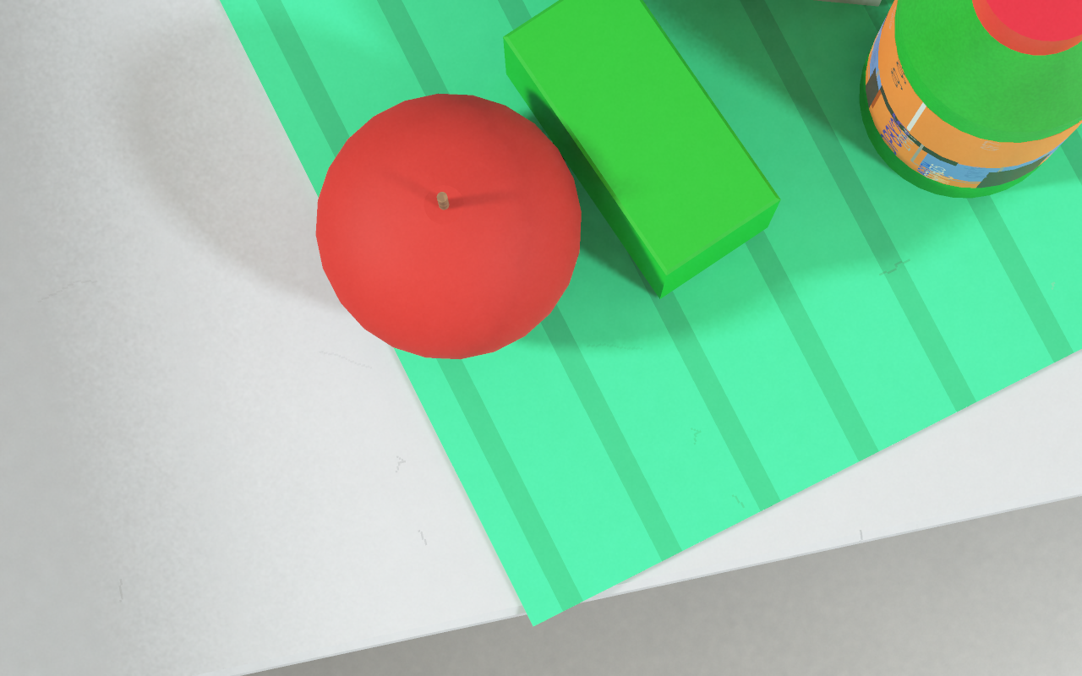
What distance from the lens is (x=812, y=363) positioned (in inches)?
26.64

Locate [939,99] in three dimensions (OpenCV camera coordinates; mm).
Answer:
(92, -55, 599)

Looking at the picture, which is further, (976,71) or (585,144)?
(585,144)

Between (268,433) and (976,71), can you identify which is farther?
(268,433)

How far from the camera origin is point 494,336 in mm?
637

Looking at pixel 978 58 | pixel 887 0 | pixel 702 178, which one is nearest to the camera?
pixel 978 58

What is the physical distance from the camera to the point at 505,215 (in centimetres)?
62.2

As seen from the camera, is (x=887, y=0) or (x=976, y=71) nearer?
(x=976, y=71)

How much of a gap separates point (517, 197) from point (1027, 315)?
0.478ft

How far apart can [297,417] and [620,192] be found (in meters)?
0.107

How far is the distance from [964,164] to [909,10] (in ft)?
0.183

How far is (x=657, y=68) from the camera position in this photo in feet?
2.111

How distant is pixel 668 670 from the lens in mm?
1331

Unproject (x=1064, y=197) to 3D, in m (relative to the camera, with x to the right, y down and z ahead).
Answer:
(0.137, -0.037, 0.682)

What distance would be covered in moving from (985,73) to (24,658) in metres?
0.286

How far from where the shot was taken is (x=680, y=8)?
2.260 ft

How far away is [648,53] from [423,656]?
28.85 inches

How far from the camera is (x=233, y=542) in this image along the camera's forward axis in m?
0.673

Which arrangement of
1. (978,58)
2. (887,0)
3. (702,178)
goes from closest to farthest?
1. (978,58)
2. (702,178)
3. (887,0)

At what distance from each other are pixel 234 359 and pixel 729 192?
13.9 centimetres

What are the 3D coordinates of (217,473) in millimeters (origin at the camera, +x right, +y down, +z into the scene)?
(-84, 35, 676)

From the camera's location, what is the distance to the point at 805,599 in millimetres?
1335

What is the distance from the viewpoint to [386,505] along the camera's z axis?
67.4 cm
